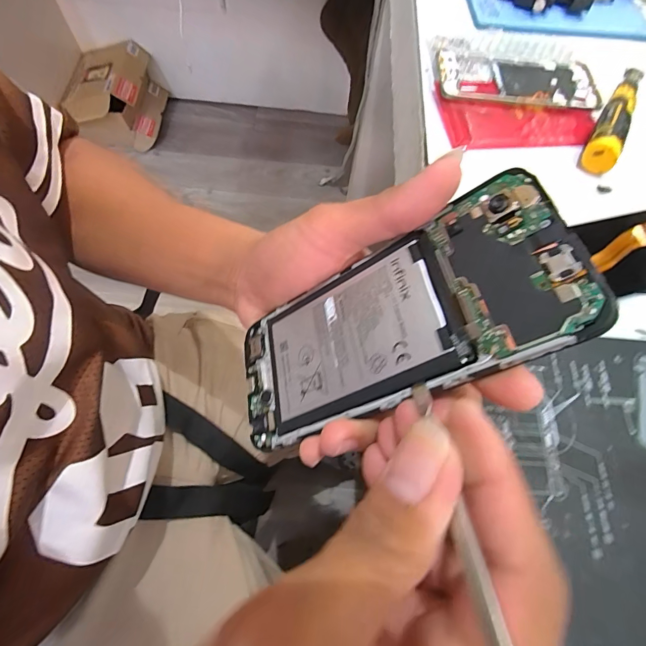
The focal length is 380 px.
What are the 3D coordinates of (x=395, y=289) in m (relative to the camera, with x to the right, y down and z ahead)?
(0.032, -0.015, 0.165)

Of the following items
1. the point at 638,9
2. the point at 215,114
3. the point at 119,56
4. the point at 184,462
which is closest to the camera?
the point at 184,462

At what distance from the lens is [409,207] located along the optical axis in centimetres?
15.6

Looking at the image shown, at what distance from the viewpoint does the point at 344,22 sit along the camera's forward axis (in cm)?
112.6

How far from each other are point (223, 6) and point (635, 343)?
139.4cm

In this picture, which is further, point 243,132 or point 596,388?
point 243,132

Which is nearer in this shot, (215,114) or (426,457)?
(426,457)

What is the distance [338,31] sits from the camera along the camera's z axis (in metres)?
1.17

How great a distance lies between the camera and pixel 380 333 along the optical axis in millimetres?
163

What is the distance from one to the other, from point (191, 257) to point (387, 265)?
142 millimetres

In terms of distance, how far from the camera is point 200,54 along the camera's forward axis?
127.9cm

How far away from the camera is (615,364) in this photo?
0.902 feet

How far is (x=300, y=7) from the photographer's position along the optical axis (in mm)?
1119

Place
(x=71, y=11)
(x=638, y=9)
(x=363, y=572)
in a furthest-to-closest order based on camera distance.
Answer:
1. (x=71, y=11)
2. (x=638, y=9)
3. (x=363, y=572)

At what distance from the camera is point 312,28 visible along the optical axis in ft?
3.90

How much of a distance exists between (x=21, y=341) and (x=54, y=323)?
20 mm

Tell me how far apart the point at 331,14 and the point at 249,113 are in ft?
1.54

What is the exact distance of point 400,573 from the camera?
0.10 m

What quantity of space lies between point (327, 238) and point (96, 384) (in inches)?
6.68

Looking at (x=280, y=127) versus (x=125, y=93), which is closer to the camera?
(x=125, y=93)

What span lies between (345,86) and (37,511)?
4.792 ft

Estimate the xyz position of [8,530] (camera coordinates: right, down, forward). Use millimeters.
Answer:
(-168, 111, 202)

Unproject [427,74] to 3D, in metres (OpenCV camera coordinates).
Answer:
(0.112, -0.266, 0.407)
